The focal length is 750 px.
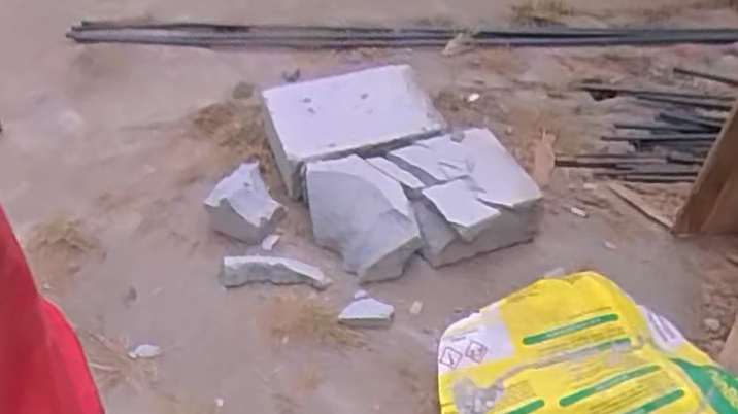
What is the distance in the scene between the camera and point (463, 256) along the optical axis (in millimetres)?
1177

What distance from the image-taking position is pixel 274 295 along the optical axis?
1123mm

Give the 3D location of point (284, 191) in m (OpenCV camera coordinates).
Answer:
(-0.146, -0.028, 1.303)

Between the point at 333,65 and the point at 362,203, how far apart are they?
50.7 centimetres

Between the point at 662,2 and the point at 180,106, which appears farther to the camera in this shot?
the point at 662,2

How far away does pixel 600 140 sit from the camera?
1.393 meters

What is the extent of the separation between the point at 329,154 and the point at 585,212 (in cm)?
45.7

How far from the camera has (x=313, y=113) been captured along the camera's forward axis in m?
1.308

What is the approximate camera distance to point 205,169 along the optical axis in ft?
4.272

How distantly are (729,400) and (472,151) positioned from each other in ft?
1.719

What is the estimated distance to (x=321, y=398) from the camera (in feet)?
3.253

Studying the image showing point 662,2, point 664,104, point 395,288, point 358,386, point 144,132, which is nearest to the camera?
point 358,386

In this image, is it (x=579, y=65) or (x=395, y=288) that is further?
(x=579, y=65)

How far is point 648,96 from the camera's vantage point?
152.1 centimetres

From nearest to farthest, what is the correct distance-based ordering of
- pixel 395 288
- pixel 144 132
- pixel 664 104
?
pixel 395 288, pixel 144 132, pixel 664 104

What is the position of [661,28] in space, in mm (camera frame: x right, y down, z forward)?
(691, -423, 1773)

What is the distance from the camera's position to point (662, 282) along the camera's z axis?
3.826ft

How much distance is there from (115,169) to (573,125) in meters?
0.854

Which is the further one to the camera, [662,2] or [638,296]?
[662,2]

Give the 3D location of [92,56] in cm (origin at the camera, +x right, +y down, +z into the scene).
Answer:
(-55.0, -30.0, 149.0)

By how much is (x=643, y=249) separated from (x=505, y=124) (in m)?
0.370

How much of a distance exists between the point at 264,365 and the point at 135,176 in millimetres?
457

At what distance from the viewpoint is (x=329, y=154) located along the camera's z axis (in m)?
1.199
